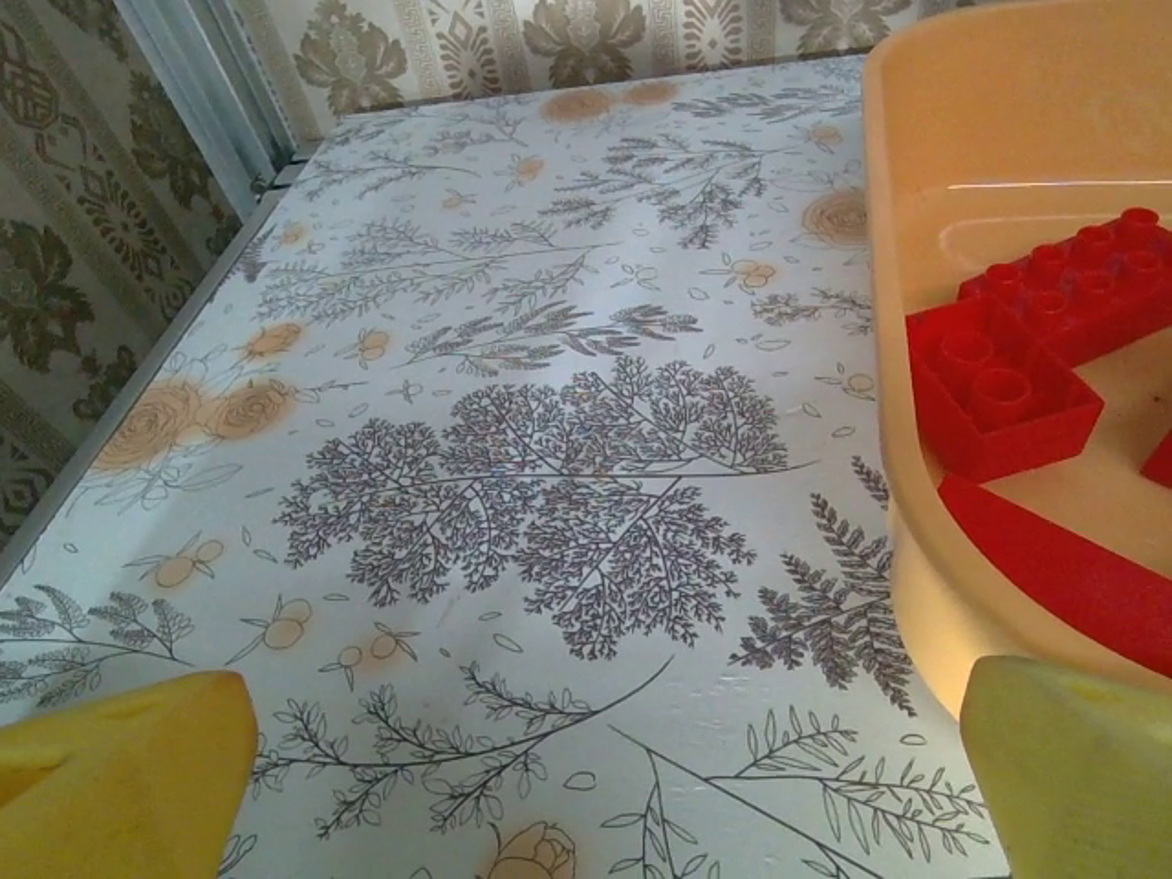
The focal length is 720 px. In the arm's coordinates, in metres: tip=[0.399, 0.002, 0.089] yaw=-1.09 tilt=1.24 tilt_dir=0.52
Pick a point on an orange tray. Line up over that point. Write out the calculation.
Orange tray: pixel (1019, 123)
Spot straight below the gripper: (655, 854)
Gap right in the picture ≈ 0.149 m
Gap up in the picture ≈ 0.213 m
Picture right, in the arm's axes = (cos(yaw), sin(yaw)) = (cos(-1.09), sin(-1.09)) = (0.462, -0.887)
Picture up, in the arm's axes = (-sin(yaw), cos(yaw)) = (0.887, 0.462)
Move = gap right * picture right + gap up * picture up = 0.149 * (0.462, -0.887) + 0.213 * (0.887, 0.462) = (0.258, -0.034) m
Goal = tip + move = (0.399, 0.002) + (0.258, -0.034) = (0.657, -0.032) m
Length of the move = sqrt(0.258^2 + (-0.034)^2) = 0.260 m
Already lined up (within 0.02 m)? 0.260 >= 0.02, so no
